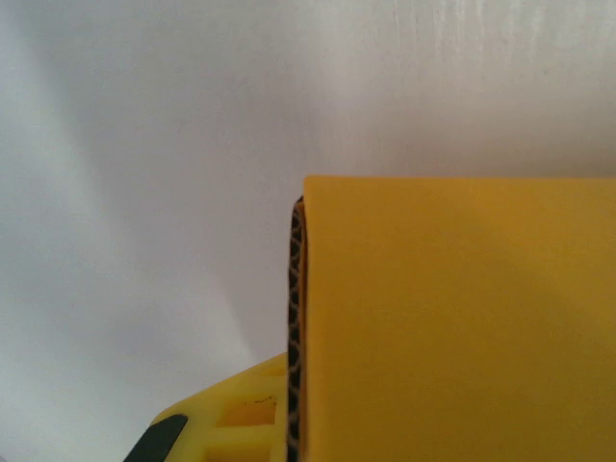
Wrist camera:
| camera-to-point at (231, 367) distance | 17.6cm |
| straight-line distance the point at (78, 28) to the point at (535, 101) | 11.7cm |
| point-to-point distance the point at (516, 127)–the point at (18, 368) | 29.9cm |
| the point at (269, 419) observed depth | 7.1cm |
